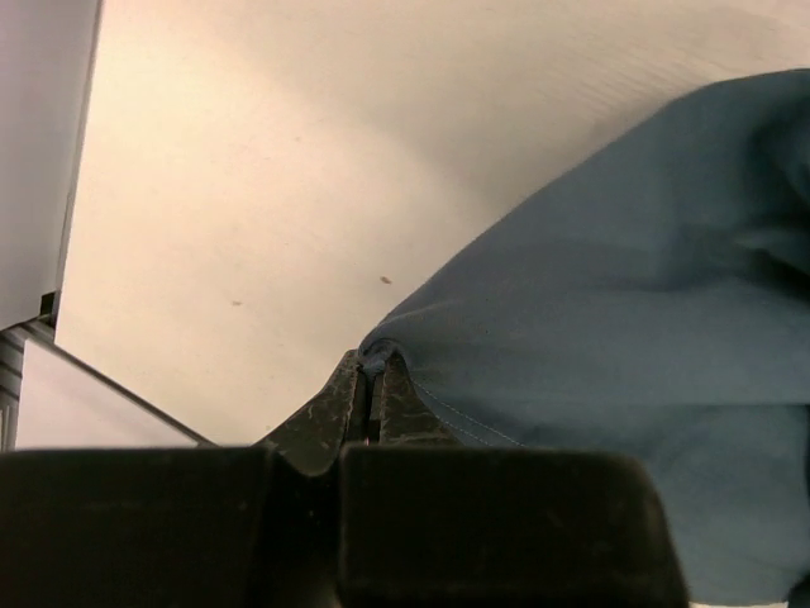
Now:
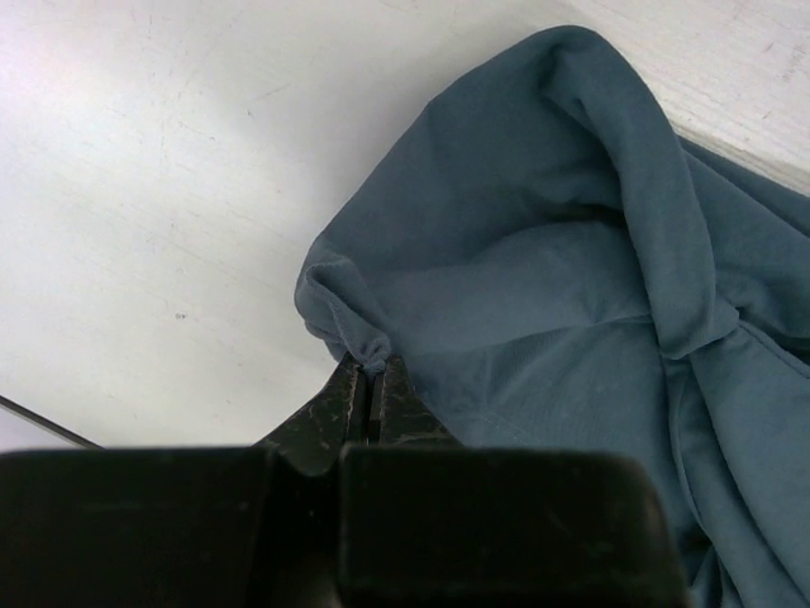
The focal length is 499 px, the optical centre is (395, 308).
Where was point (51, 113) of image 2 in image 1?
[146, 139]
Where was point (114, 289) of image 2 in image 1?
[185, 279]
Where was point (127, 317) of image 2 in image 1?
[193, 303]
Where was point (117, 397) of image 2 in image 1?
[181, 370]
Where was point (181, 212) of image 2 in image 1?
[240, 217]
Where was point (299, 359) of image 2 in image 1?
[330, 341]
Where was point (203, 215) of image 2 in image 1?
[257, 220]
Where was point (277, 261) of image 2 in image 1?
[315, 258]
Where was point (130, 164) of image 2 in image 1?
[203, 178]
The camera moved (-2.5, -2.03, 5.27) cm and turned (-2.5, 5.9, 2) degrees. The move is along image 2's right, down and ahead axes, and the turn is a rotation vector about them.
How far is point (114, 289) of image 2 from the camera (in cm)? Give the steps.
Same point in image 1: (185, 279)
Lens distortion: small
Without the rotation = (185, 279) rotated by (2.5, -5.9, -2) degrees = (119, 264)
Shift in y = 264 - 289 = -25 px
Pixels from centre = 264 - 308 = -44 px
Depth = (focal length * move down - pixels from centre * move ahead) / shift = (499 * (-2.03) - (-44) * 5.27) / (-25) = (-1012.97 - (-231.88)) / (-25) = -781.09 / (-25) = 31.2 cm
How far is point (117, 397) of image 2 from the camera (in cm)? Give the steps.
Same point in image 1: (181, 370)
Lens distortion: small
Without the rotation = (181, 370) rotated by (2.5, -5.9, -2) degrees = (120, 359)
Shift in y = 359 - 397 = -38 px
Pixels from centre = 359 - 308 = 51 px
Depth = (focal length * move down - pixels from centre * move ahead) / shift = (499 * (-2.03) - 51 * 5.27) / (-38) = (-1012.97 - 268.77) / (-38) = -1281.74 / (-38) = 33.7 cm
